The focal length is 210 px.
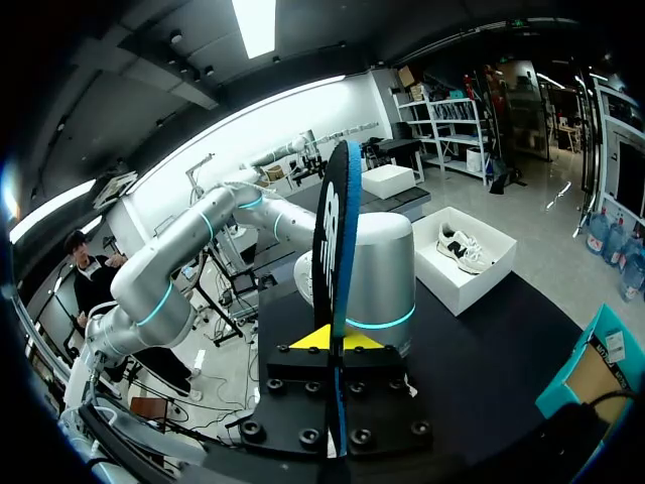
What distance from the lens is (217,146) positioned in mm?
3698

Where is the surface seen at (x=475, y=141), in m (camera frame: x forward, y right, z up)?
(2.575, 2.229, 1.724)

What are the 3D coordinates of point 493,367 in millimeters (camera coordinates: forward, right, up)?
(380, 414, -317)

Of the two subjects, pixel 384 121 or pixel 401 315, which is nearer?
pixel 401 315

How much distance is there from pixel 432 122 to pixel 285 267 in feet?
12.314

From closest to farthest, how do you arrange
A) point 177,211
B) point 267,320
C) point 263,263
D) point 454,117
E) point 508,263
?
point 508,263 < point 267,320 < point 263,263 < point 454,117 < point 177,211

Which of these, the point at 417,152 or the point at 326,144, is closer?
the point at 417,152

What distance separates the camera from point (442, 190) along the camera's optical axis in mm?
3037

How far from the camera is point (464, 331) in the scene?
1.680ft

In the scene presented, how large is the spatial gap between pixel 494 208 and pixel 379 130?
131.61 inches

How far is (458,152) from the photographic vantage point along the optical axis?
357.5 centimetres

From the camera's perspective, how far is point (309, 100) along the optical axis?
3.791 m

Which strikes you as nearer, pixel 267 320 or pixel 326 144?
pixel 267 320

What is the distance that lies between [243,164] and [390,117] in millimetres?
4241

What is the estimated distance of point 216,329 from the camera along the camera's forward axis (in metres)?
2.047

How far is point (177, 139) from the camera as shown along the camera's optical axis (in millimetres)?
3238

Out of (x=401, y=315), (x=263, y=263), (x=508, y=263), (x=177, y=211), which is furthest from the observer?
(x=177, y=211)

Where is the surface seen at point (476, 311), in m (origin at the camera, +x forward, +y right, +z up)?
(0.546, 0.440, -0.200)

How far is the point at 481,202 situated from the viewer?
2389 millimetres

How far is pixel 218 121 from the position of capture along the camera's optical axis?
3.336 meters

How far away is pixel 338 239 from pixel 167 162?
554.4 cm

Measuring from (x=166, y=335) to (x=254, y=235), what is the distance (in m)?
2.463

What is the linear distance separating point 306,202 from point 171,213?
166.18 inches
